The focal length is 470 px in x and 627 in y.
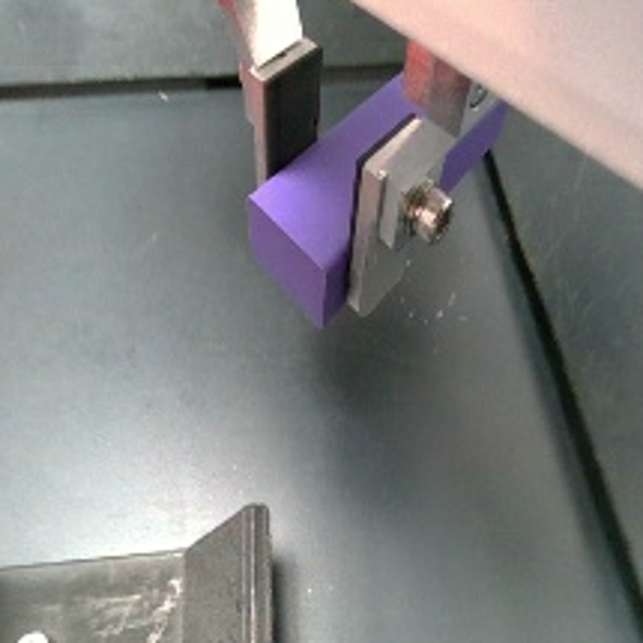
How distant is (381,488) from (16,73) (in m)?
0.270

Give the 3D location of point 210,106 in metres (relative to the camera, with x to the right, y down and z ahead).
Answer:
(-0.065, -0.095, 0.273)

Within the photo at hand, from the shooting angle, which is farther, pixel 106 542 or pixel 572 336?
pixel 572 336

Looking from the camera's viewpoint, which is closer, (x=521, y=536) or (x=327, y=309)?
(x=327, y=309)

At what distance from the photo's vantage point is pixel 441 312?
213 mm

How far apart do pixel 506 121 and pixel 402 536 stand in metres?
0.167

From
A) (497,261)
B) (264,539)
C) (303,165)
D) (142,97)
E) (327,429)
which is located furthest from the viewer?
(142,97)

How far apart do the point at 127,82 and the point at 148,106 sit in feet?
0.055

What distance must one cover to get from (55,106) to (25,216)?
0.069 meters

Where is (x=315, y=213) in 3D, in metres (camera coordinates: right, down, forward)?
(-0.002, -0.025, 0.145)

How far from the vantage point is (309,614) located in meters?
0.156

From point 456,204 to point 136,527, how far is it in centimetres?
18.6

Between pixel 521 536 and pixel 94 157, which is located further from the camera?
pixel 94 157

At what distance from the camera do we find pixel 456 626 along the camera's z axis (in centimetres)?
15.6

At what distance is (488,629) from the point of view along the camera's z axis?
157mm

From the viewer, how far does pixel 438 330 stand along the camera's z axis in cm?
20.9

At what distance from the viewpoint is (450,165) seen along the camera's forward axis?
169 millimetres

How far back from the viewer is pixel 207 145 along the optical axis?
0.258m

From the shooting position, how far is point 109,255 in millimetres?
221

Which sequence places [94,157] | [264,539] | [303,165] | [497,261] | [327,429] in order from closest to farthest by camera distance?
[264,539], [303,165], [327,429], [497,261], [94,157]

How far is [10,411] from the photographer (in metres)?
0.184

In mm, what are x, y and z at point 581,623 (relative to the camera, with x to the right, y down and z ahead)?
(87, 76, 159)

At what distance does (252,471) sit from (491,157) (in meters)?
0.180
